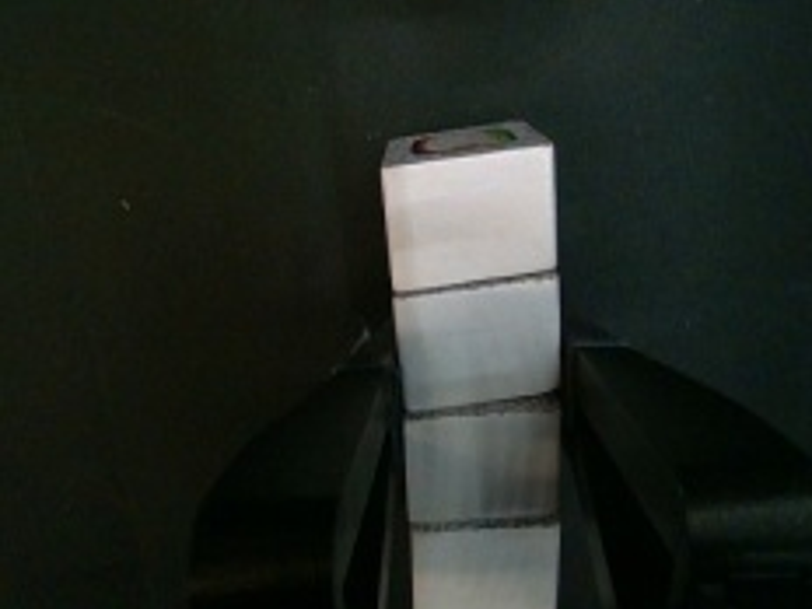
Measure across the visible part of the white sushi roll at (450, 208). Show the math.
Physical size ≈ 3.6 cm
Endpoints: (386, 217), (552, 194)
Size in the image = √((552 − 386)² + (217 − 194)²) = 168 px
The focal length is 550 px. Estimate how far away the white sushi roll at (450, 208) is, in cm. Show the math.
Depth = focal length × physical size / size in the image = 550 × 3.6 / 168 = 11.8 cm
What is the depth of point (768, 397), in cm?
17.9
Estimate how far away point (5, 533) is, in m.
0.17
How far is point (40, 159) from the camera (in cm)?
15.2
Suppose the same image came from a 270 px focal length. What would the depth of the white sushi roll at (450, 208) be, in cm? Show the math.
Depth = focal length × physical size / size in the image = 270 × 3.6 / 168 = 5.8 cm
